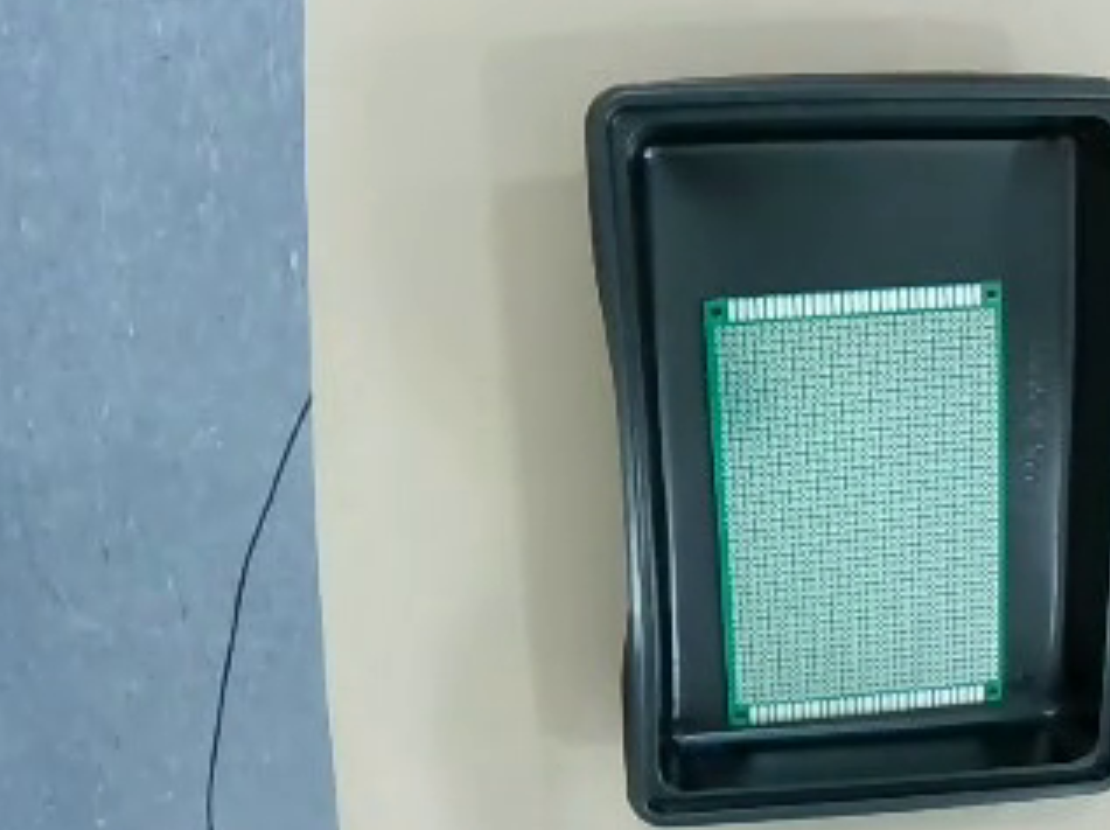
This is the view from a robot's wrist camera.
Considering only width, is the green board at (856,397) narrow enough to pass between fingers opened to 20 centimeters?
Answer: yes
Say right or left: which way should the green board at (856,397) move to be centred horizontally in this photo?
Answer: left
